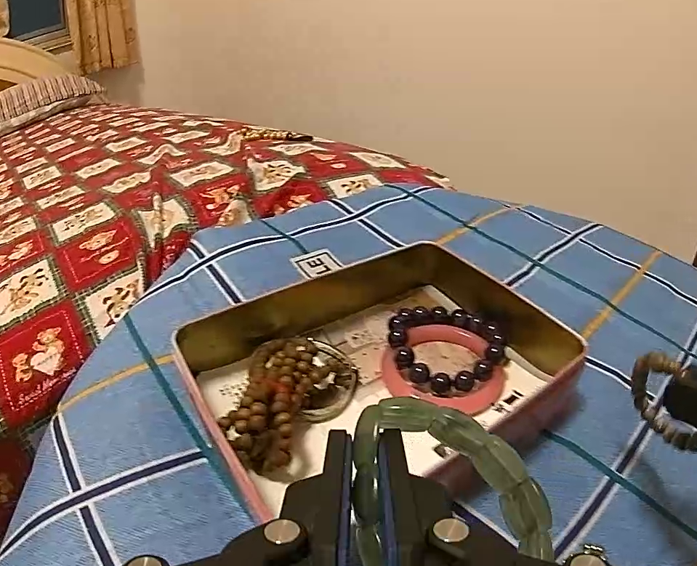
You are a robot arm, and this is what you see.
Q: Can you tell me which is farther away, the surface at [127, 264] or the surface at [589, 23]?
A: surface at [589, 23]
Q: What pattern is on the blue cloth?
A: It has a plaid pattern of crossing white, navy, green and yellow lines.
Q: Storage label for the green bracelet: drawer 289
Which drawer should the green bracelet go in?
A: The green bracelet should go in drawer 289.
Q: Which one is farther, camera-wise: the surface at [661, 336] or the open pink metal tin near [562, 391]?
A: surface at [661, 336]
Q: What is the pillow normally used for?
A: Resting your head on
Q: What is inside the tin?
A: Brown beads, a dark bead bracelet, a pink bangle and another bangle
